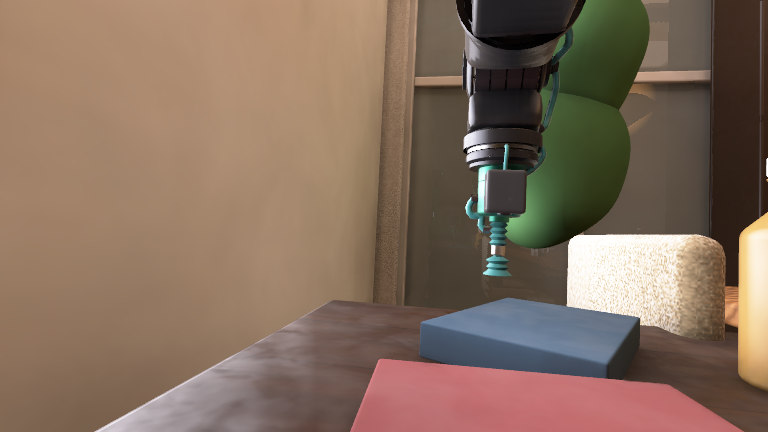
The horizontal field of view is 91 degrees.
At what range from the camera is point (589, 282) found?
72.7 cm

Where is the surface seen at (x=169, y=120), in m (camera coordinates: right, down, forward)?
(-0.264, -0.118, 0.464)

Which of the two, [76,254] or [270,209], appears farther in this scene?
[270,209]

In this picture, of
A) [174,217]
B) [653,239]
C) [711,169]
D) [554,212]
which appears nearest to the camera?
[174,217]

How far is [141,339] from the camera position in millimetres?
435

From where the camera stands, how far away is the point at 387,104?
1.832 m

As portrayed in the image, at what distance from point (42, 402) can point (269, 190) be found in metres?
0.458

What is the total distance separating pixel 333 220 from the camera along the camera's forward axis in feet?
3.729

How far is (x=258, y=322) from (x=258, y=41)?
509 millimetres

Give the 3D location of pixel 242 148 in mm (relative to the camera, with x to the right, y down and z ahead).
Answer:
(-236, -113, 628)

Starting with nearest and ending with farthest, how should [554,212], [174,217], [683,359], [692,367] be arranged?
[692,367] < [683,359] < [174,217] < [554,212]

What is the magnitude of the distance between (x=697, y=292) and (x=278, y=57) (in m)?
0.760

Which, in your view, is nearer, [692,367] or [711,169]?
[692,367]

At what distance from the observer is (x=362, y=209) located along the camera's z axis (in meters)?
1.507

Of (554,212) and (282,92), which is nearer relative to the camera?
(282,92)

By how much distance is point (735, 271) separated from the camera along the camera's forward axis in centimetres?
145.6

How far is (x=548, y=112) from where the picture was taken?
34.4 centimetres

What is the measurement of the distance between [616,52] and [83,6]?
1.225 metres

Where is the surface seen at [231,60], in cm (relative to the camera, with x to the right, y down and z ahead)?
(-23.8, -24.2, 58.7)

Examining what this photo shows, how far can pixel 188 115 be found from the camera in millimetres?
497

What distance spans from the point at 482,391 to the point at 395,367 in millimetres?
49

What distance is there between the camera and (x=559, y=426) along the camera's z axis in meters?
0.152

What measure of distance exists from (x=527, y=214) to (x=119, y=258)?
109.0 cm
